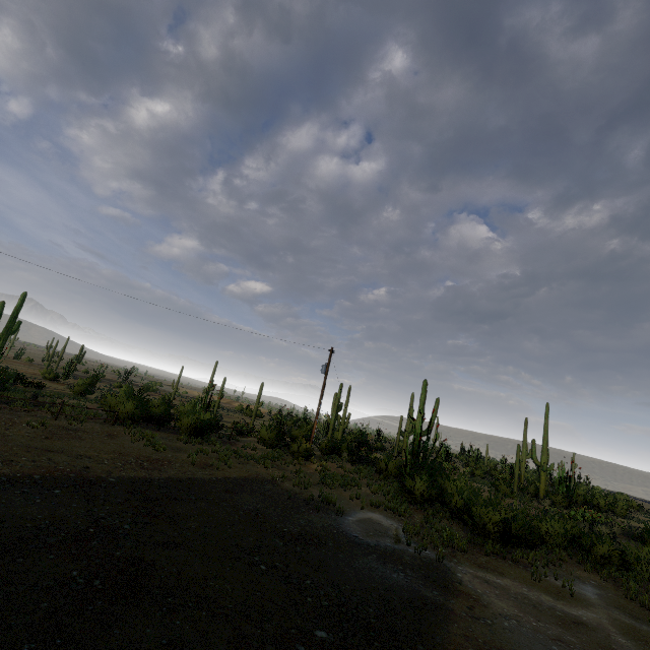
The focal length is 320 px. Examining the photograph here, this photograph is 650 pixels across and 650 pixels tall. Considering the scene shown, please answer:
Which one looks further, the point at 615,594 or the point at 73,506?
the point at 615,594

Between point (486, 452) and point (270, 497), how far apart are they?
189 ft

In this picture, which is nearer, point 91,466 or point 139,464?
point 91,466

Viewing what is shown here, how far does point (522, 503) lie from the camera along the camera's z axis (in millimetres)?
28234

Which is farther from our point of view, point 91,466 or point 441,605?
point 91,466

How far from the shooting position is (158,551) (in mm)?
6320

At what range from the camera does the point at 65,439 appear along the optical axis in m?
13.0

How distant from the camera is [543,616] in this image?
26.2ft

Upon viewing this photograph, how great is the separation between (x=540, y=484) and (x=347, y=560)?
109ft

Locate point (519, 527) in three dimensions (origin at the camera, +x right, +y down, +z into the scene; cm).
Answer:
(735, 766, 1228)

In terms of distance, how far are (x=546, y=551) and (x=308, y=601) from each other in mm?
13554

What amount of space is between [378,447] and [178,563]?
47.2 m

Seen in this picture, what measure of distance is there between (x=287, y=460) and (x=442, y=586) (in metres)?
12.6

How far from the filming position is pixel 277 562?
23.6ft

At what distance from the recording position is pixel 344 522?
37.6 feet

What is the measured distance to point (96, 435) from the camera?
14.8m

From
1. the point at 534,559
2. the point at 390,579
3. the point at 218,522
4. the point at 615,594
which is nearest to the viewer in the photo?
the point at 390,579

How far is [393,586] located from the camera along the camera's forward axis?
24.6ft

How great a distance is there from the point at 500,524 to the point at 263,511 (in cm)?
896

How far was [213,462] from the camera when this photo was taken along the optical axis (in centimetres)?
1484

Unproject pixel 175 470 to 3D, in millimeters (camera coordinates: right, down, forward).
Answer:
(-5841, 5683, 12672)

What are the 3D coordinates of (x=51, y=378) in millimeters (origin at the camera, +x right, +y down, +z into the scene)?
(-41741, 8131, 49562)

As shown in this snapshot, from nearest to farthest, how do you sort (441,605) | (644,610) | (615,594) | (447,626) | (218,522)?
(447,626) → (441,605) → (218,522) → (644,610) → (615,594)
